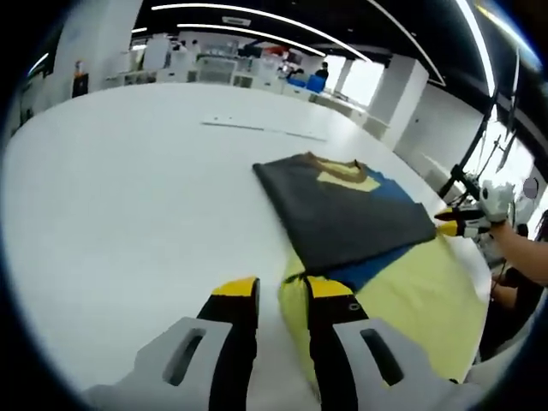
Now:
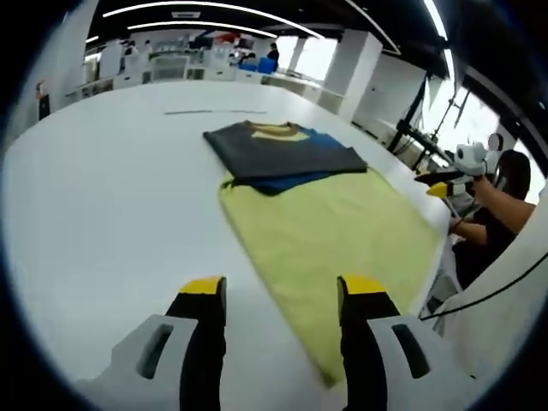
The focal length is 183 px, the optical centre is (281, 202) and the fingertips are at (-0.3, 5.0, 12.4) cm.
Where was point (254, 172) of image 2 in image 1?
[327, 250]
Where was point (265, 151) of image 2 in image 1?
[336, 208]
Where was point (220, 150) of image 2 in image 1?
[277, 198]
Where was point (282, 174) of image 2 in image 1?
[362, 254]
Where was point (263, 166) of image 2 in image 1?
[337, 240]
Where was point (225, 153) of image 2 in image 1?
[285, 206]
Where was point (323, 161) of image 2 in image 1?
[401, 227]
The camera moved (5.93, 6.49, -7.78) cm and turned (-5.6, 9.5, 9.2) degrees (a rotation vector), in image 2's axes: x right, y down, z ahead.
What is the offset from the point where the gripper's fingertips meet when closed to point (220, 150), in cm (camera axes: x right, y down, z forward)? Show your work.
Match in image 1: (277, 198)
Lens distortion: too large to triangulate
Depth by eye ≈ 26.5 cm
Right of the camera ≈ -9.4 cm
Down from the camera ≈ -8.1 cm
From the fingertips = (right, down, depth) - fingertips = (-9.4, -8.1, 26.5) - (-0.3, 5.0, 12.4) = (-9.1, -13.1, 14.1) cm
Between the fingers? no
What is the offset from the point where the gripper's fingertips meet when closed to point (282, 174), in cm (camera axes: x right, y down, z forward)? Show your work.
Match in image 1: (362, 254)
Lens distortion: too large to triangulate
Depth by eye ≈ 25.8 cm
Right of the camera = (x - centre x) * depth / focal length = (282 - 281) * 25.8 / 183 = 0.1 cm
Down from the camera = (y - centre y) * depth / focal length = (174 - 202) * 25.8 / 183 = -3.9 cm
From the fingertips = (right, down, depth) - fingertips = (0.1, -3.9, 25.8) - (-0.3, 5.0, 12.4) = (0.4, -8.9, 13.4) cm
Between the fingers? no
